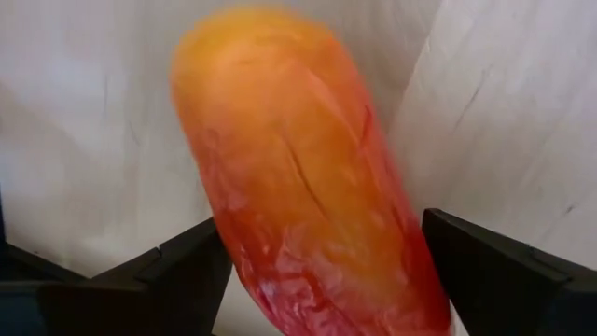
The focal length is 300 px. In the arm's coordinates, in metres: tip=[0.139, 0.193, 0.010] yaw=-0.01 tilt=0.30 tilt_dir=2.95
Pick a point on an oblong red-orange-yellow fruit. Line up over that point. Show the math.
Oblong red-orange-yellow fruit: pixel (298, 187)
Spot straight below the gripper: (328, 220)
Error right in the image ≈ -0.002 m
Error up in the image ≈ 0.023 m
Image right, in the arm's axes = (cos(yaw), sin(yaw)) = (cos(-0.01), sin(-0.01)) = (1.000, -0.010)
Image up, in the arm's axes = (-sin(yaw), cos(yaw)) = (0.010, 1.000)
Move = error right * image right + error up * image up = -0.002 * (1.000, -0.010) + 0.023 * (0.010, 1.000) = (-0.002, 0.023) m
New position = tip + move = (0.139, 0.193) + (-0.002, 0.023) = (0.137, 0.216) m
Length of the move = sqrt((-0.002)^2 + 0.023^2) = 0.023 m
Already lined up (within 0.02 m)? 0.023 >= 0.02, so no
